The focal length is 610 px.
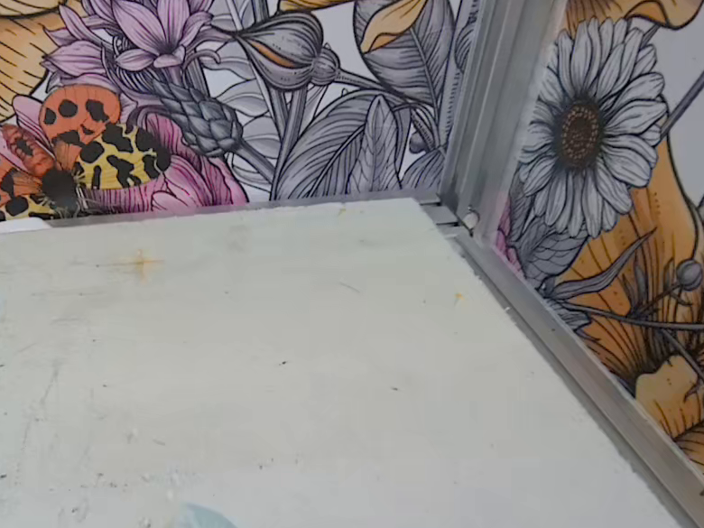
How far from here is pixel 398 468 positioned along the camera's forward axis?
26.1 cm

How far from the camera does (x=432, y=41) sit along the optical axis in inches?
18.58

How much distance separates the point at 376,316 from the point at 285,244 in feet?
0.28

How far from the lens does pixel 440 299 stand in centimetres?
37.0

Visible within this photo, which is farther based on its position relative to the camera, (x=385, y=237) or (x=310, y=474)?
(x=385, y=237)

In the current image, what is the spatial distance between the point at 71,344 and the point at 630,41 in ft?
1.14

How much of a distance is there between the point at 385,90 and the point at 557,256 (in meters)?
0.16

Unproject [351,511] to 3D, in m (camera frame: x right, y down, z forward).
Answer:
(-0.001, 0.095, 0.240)

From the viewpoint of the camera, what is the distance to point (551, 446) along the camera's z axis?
0.29 m

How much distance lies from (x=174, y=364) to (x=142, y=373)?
1.7cm

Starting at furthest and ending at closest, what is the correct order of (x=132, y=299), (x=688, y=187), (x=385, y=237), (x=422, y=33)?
(x=422, y=33), (x=385, y=237), (x=688, y=187), (x=132, y=299)

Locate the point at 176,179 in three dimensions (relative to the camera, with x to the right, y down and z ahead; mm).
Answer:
(-134, -57, 451)

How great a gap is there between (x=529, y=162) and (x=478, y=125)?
0.151ft

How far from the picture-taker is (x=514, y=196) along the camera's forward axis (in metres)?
0.50

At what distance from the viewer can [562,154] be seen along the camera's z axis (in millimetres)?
451

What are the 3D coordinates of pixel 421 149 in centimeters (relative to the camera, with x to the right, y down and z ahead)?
(4.8, -7.8, 51.5)

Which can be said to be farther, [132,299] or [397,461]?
[132,299]

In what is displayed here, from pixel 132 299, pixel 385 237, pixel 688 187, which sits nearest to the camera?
pixel 132 299

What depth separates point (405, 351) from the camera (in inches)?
12.89

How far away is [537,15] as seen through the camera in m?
0.45

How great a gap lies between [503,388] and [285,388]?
108 mm

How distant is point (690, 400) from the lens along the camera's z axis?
1.181 feet

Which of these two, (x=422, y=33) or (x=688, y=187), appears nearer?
(x=688, y=187)
